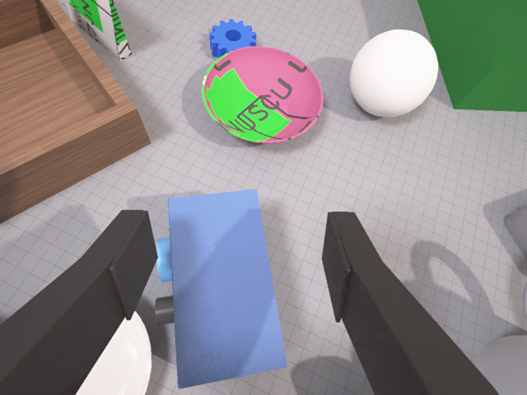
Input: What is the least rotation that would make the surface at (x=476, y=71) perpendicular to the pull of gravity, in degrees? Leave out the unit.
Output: 90
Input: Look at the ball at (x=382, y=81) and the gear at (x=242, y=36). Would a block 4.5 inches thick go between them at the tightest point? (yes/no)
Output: no
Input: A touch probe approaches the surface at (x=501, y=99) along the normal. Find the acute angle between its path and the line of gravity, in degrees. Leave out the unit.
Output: 90
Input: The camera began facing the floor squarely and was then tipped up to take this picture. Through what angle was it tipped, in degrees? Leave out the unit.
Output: 24
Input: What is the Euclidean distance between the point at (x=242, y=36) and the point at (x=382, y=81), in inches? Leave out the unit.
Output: 4.4
